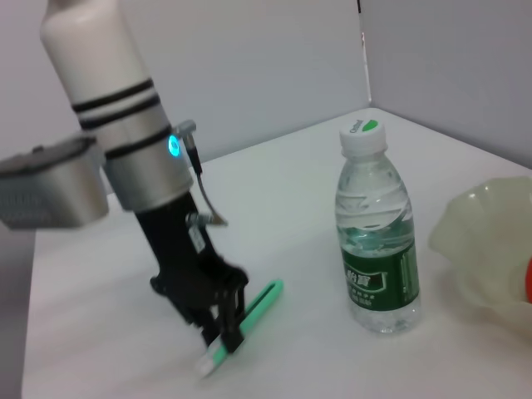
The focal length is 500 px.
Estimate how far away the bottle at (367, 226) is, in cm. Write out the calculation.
True size ≈ 5.6 cm
Edge pixels: (338, 230), (412, 222)
Size in the image = √((412 − 338)² + (230 − 222)²) = 74 px
Depth = focal length × true size / size in the image = 500 × 5.6 / 74 = 37.8 cm
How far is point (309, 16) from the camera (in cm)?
81.5
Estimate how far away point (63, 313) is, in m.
0.543
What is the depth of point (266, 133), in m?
0.871
